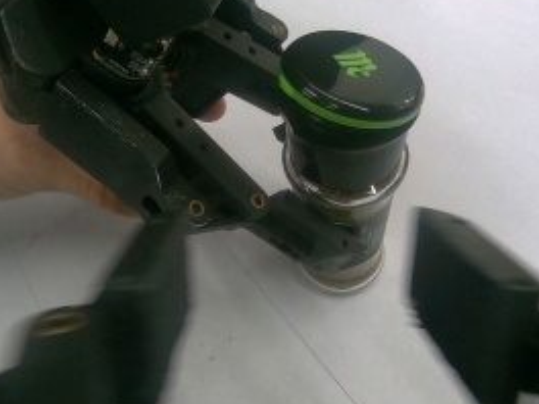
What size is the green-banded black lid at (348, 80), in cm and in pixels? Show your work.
True size ≈ 3.8 cm
Opposite edges: (282, 69), (421, 92)
Size in the image = √((421 − 282)² + (92 − 69)²) = 141 px
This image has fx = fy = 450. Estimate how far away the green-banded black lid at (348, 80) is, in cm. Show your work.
Depth = focal length × true size / size in the image = 450 × 3.8 / 141 = 12.1 cm
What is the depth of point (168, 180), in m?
0.124
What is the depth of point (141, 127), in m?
0.118
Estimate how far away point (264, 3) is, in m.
0.333
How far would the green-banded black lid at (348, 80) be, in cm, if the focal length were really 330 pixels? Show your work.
Depth = focal length × true size / size in the image = 330 × 3.8 / 141 = 8.9 cm
